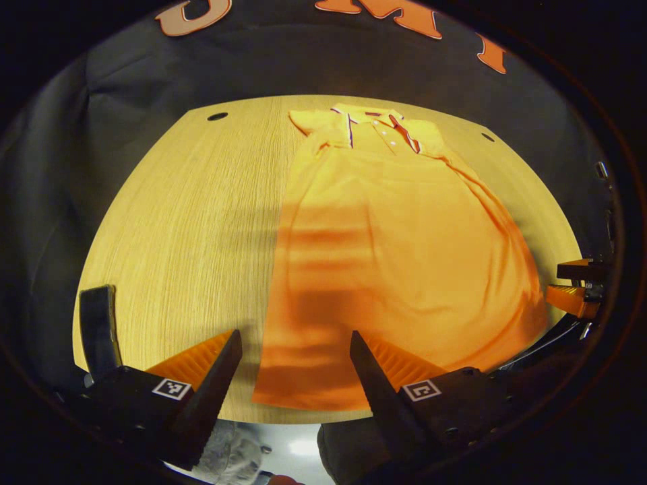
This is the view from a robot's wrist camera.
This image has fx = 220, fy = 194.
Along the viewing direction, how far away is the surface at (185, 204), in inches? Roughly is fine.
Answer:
10 inches
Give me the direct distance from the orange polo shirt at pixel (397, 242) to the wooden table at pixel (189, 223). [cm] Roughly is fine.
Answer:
26 centimeters
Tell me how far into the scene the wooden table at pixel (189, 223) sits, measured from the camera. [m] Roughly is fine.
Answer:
0.24 meters
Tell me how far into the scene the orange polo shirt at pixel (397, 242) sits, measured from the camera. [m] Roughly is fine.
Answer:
0.23 meters
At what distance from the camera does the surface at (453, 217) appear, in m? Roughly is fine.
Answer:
0.26 meters
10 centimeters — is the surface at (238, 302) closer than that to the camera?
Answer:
nope
